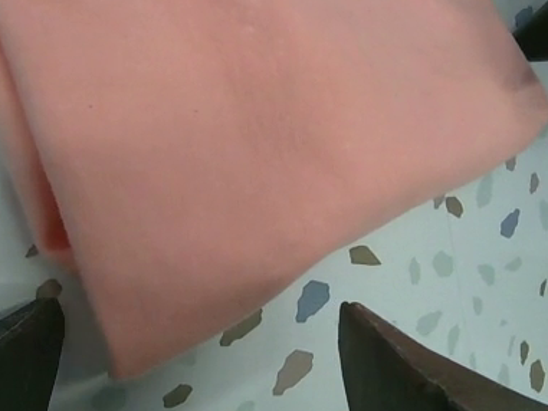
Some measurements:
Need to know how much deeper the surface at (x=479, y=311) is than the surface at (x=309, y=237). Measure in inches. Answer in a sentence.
Relative to the camera, the surface at (x=479, y=311) is deeper than the surface at (x=309, y=237) by 4.5 inches.

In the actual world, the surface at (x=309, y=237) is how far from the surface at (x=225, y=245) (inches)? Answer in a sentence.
The 3D distance between the surface at (x=309, y=237) and the surface at (x=225, y=245) comes to 1.1 inches.

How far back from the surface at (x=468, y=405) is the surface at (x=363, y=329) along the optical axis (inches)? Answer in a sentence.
The depth gap between the surface at (x=468, y=405) and the farther surface at (x=363, y=329) is 1.7 inches.

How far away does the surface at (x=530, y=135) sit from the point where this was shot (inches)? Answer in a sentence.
The surface at (x=530, y=135) has a depth from the camera of 9.1 inches.

